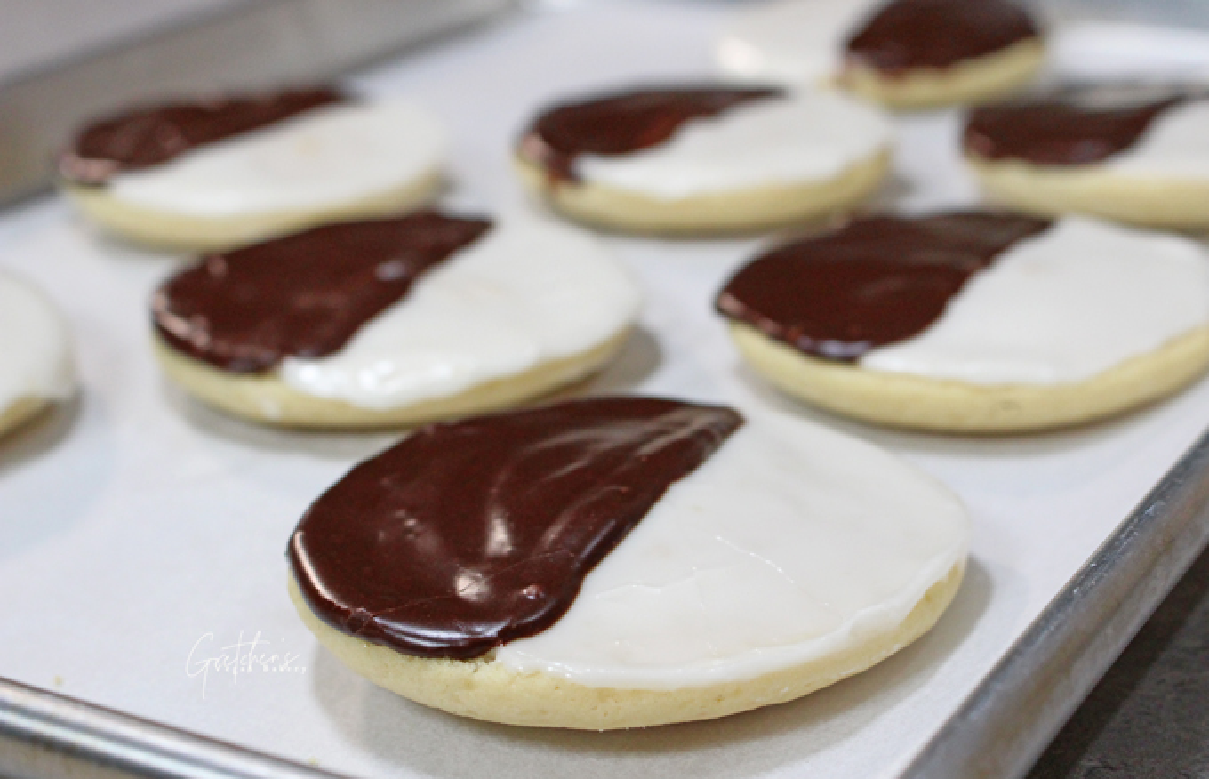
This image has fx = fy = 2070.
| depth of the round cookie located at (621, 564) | 30.2 cm |
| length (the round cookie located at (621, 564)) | 9.9 cm |
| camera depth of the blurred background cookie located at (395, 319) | 38.2 cm |
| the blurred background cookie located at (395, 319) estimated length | 9.0 cm |
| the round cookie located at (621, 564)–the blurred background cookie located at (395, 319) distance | 9.8 cm |
